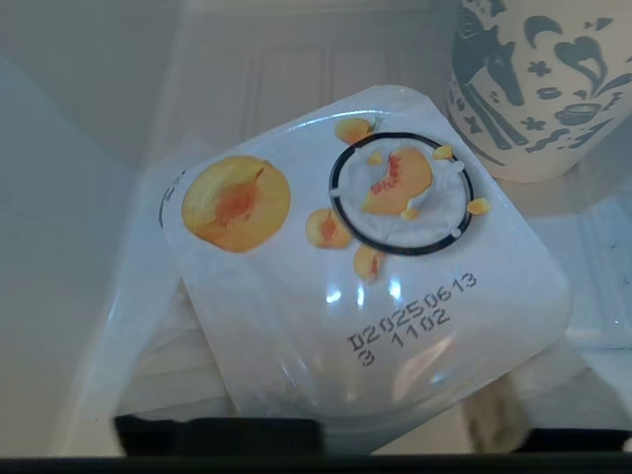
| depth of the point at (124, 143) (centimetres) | 15 |
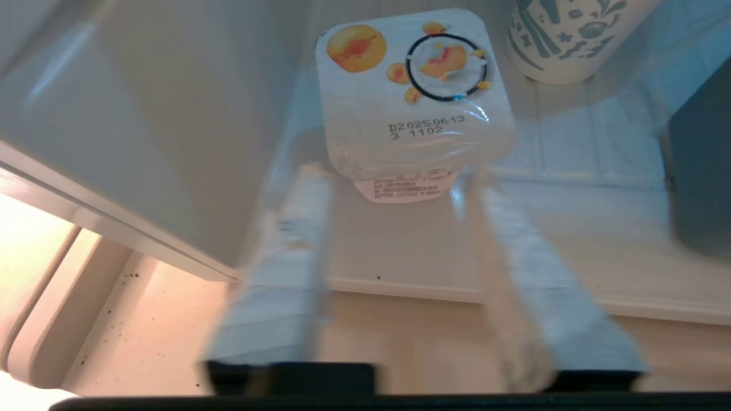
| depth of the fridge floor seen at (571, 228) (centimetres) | 17 |
